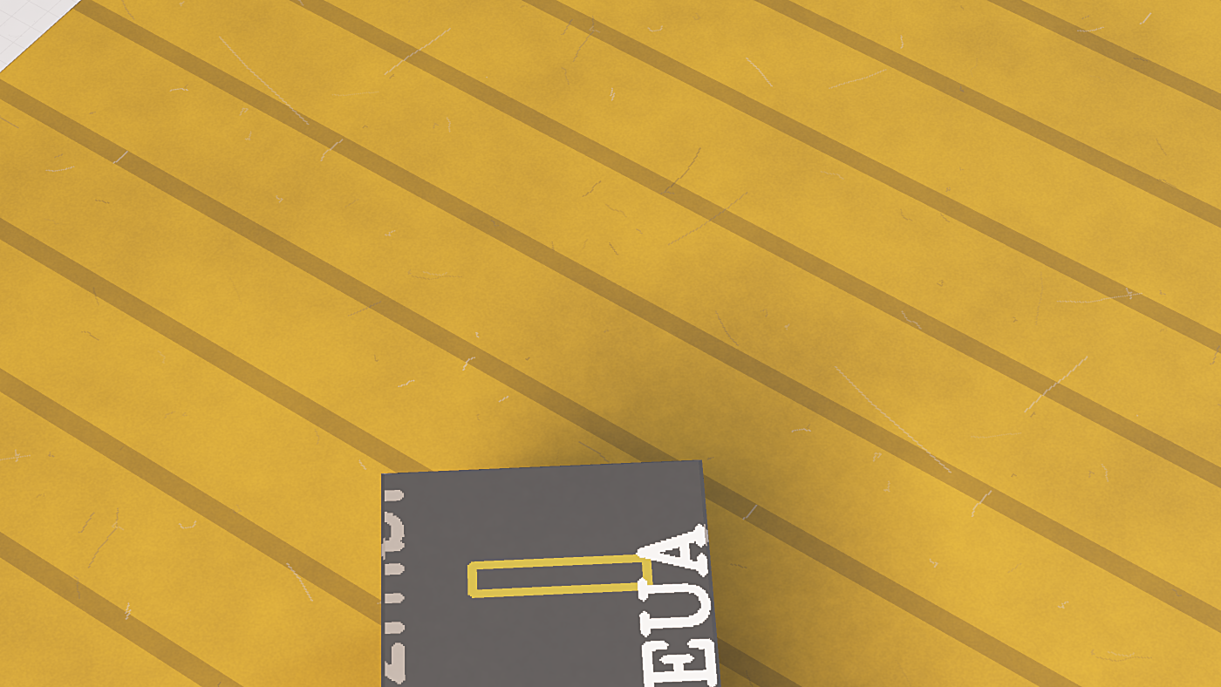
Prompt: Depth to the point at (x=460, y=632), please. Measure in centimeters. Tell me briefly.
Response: Roughly 54.8cm from the viewpoint.

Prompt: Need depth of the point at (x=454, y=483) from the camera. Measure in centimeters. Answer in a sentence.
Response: That's 56.9cm.

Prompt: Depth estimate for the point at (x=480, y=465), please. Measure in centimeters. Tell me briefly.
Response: 77.2cm.

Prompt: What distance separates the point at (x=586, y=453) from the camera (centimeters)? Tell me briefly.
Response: Estimated at 77.4cm.

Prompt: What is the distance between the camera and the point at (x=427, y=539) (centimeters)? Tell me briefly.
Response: About 56.1cm.

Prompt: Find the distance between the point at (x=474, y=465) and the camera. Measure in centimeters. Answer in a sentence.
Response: It's roughly 77.2cm from the lens.

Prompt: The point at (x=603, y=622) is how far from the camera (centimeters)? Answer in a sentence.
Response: The depth is 54.9cm.

